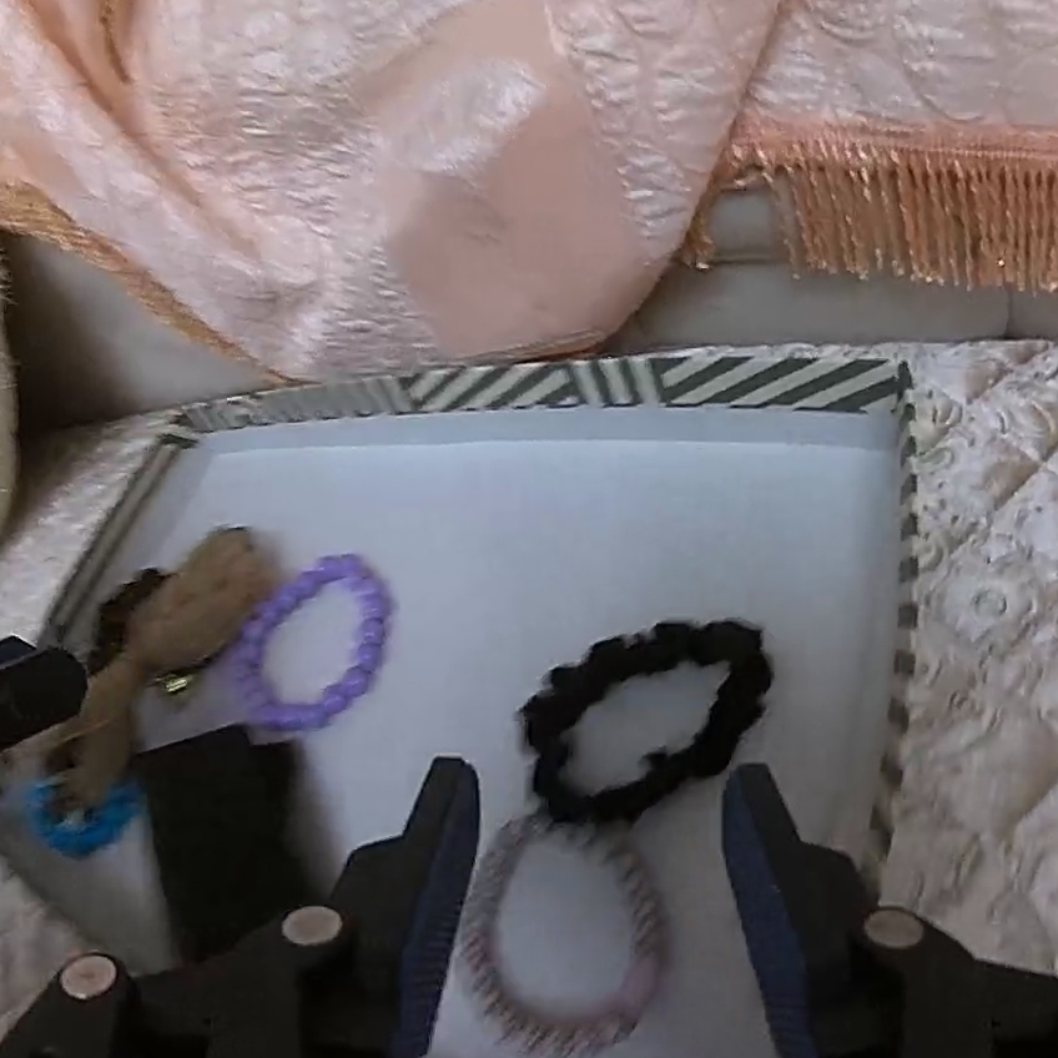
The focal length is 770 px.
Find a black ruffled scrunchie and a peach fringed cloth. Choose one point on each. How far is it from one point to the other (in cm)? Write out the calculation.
Black ruffled scrunchie: pixel (671, 646), depth ~ 20.4 cm
Peach fringed cloth: pixel (387, 50), depth ~ 22.2 cm
Gap across the image ~ 23.2 cm
Depth gap = 22.2 - 20.4 = 1.8 cm
Straight-line distance = sqrt(gap across the image**2 + depth gap**2) = sqrt(23.2**2 + 1.8**2) = 23.3 cm
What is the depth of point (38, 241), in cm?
36.6
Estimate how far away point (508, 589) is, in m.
0.245
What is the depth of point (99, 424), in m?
0.511
